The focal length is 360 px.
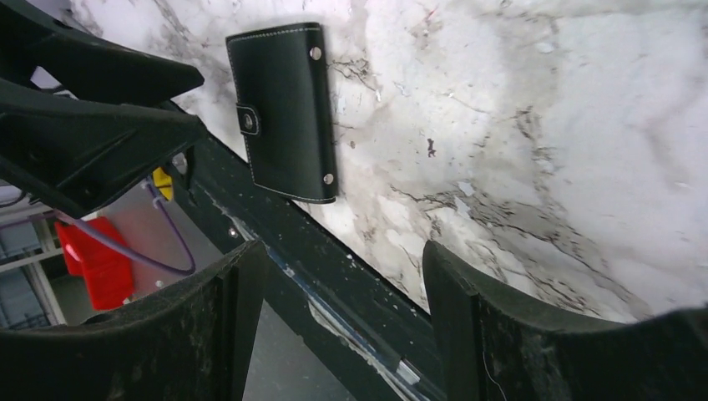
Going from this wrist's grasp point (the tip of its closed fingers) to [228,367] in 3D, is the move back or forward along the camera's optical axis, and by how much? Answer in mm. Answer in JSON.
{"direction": "back", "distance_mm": 45}

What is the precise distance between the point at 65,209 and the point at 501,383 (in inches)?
9.03

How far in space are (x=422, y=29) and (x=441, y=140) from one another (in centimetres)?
5.1

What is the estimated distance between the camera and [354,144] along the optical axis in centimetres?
21.4

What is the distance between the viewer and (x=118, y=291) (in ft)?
2.324

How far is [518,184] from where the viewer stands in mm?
156

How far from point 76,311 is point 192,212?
2221mm

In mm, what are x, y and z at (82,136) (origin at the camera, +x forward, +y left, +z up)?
(185, 141, 34)

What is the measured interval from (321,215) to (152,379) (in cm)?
19.2

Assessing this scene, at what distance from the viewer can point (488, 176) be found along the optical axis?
164 mm

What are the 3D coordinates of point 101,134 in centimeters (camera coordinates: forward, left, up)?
(18.8, 13.3, 3.6)

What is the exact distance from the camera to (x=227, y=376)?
10.4 cm

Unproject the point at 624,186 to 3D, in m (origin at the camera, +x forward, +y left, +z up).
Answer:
(0.130, -0.097, 0.006)

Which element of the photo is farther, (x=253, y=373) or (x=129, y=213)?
(x=129, y=213)

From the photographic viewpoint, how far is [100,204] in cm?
20.5

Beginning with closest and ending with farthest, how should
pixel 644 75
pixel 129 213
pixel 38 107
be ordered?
pixel 644 75
pixel 38 107
pixel 129 213

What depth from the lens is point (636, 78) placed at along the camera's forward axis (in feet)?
0.389

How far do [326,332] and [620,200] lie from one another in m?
0.228

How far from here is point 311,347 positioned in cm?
32.1

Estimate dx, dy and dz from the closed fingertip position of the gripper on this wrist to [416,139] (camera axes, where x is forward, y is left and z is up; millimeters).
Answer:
(35, -36, 51)

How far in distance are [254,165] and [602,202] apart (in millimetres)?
211

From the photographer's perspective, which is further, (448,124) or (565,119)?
(448,124)

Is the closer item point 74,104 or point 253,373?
point 74,104

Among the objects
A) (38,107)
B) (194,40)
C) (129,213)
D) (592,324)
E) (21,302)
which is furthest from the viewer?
(21,302)

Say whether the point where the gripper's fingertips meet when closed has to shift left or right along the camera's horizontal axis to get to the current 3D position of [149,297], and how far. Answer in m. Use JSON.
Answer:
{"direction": "left", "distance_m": 0.044}

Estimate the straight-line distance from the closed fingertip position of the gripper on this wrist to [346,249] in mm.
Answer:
104

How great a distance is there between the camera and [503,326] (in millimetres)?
67
